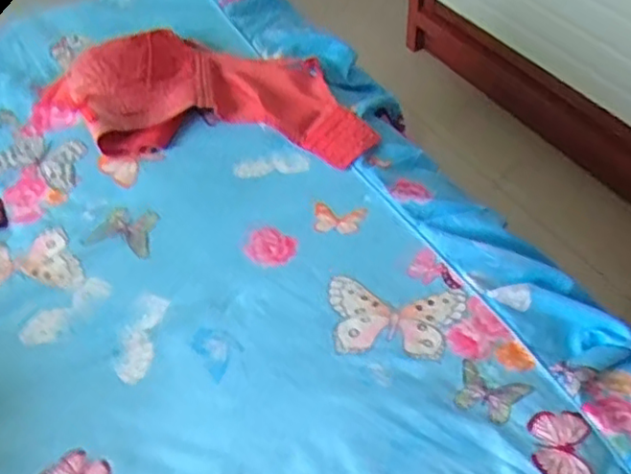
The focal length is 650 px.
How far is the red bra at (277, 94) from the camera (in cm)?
77.4
